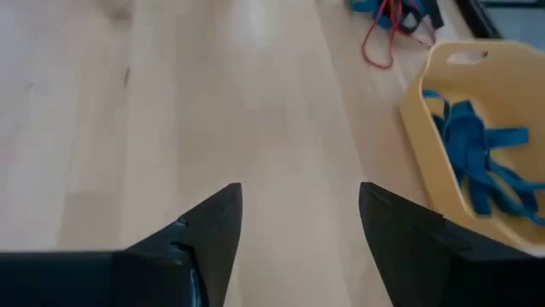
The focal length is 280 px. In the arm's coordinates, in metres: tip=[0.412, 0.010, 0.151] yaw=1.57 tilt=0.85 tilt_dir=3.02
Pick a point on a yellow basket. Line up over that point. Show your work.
Yellow basket: pixel (498, 80)
Where the gripper would land: (260, 252)
Gap right in the image ≈ 0.268 m
Gap up in the image ≈ 0.184 m
Image right, in the arm's axes = (cos(yaw), sin(yaw)) = (cos(1.57), sin(1.57)) = (0.001, 1.000)
Image up, in the arm's axes = (-sin(yaw), cos(yaw)) = (-1.000, 0.001)
Move = gap right * image right + gap up * image up = 0.268 * (0.001, 1.000) + 0.184 * (-1.000, 0.001) = (-0.184, 0.268) m
New position = tip + move = (0.412, 0.010) + (-0.184, 0.268) = (0.228, 0.278) m
Length of the move = sqrt((-0.184)^2 + 0.268^2) = 0.325 m
Lined up before moving (within 0.02 m)? 0.325 >= 0.02, so no
